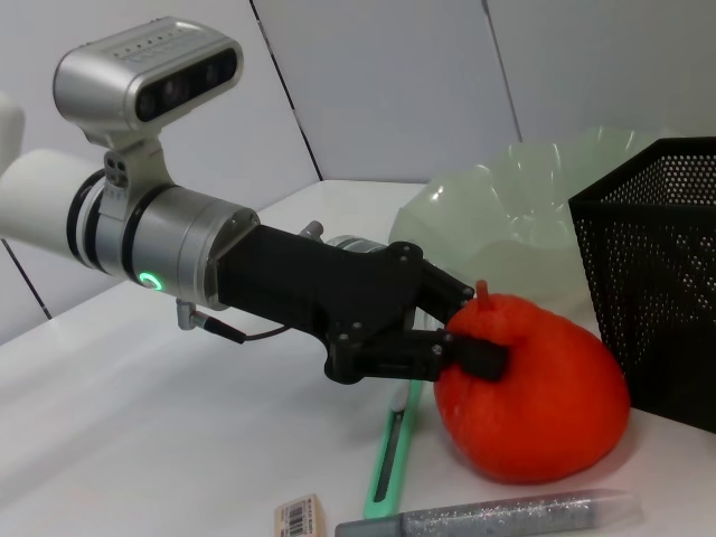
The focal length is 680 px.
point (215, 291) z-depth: 0.341 metres
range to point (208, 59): 0.318 metres
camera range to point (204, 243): 0.330 metres
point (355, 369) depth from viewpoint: 0.308 metres
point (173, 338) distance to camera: 0.624 metres
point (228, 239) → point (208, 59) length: 0.086 metres
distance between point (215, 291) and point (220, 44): 0.119 metres
